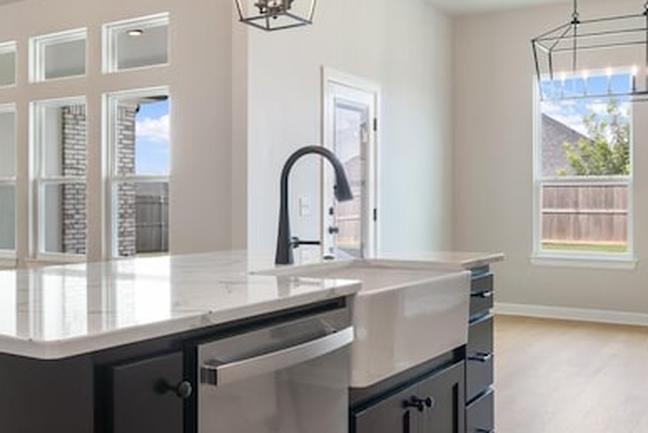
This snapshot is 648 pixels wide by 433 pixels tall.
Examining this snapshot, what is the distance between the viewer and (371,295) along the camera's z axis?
1947 mm

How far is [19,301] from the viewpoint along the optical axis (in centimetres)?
147

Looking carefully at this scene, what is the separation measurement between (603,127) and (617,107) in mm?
218

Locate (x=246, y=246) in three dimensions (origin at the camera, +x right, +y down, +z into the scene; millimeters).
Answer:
(-526, 202, 4803)

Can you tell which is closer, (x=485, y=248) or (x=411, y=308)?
(x=411, y=308)

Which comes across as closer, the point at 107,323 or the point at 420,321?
the point at 107,323

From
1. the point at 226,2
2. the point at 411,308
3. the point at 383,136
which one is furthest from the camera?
the point at 383,136

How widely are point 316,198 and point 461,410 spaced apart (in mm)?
3118

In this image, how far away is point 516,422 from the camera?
3.78 m

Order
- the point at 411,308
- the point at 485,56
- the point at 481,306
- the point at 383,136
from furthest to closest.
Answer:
the point at 485,56
the point at 383,136
the point at 481,306
the point at 411,308

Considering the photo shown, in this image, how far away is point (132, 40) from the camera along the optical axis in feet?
19.2

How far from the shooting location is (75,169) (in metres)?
6.40

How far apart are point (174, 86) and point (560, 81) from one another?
3936 millimetres

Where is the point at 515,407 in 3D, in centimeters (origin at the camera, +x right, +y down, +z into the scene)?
(105, 105, 406)

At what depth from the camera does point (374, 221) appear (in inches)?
246

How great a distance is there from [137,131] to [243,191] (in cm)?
148

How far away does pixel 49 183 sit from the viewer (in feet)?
21.0

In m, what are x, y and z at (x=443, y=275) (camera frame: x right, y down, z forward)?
(0.42, 0.21, 2.56)

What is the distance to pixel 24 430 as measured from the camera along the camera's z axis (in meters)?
1.26

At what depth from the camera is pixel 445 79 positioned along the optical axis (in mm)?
7593

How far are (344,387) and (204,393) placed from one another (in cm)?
56

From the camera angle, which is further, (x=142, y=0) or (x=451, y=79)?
(x=451, y=79)

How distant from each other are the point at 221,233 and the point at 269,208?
1.41 ft
